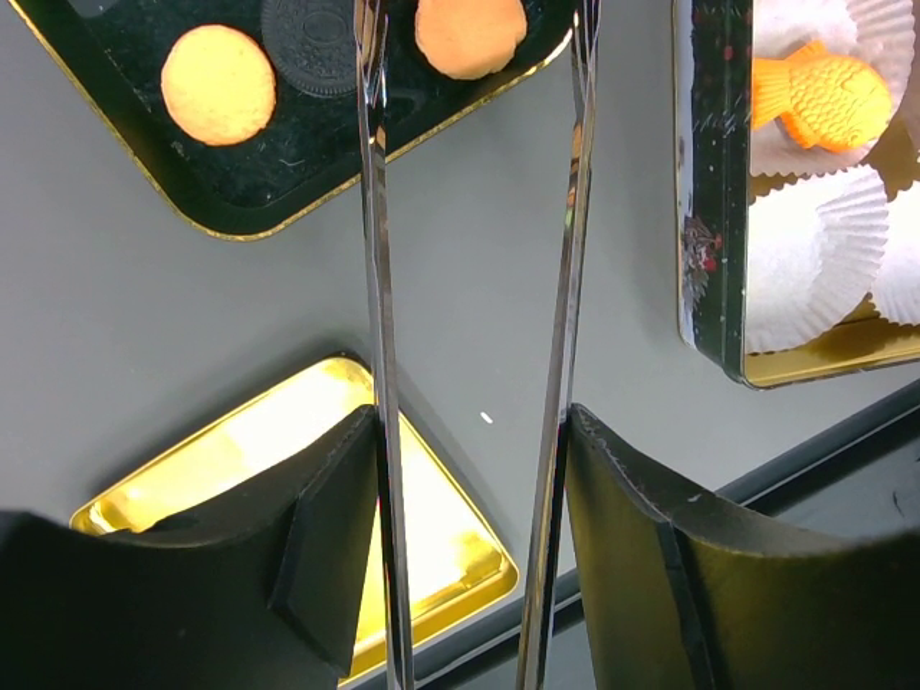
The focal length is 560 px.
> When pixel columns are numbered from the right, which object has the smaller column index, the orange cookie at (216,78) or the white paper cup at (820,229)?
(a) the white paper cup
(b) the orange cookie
a
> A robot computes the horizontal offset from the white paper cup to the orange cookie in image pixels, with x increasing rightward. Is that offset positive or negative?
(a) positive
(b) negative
b
